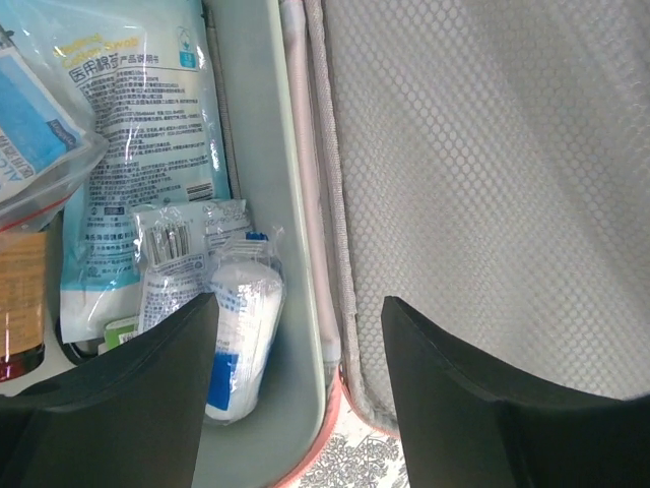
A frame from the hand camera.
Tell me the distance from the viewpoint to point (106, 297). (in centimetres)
Maybe 19.0 cm.
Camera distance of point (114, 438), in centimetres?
6.7 cm.
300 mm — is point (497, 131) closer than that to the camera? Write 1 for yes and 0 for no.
1
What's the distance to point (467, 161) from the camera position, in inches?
Approximately 7.4 in.
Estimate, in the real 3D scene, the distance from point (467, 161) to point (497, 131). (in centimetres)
Roughly 1.6 cm in a straight line.
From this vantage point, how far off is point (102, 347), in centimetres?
It's roughly 20.0 cm from the lens.
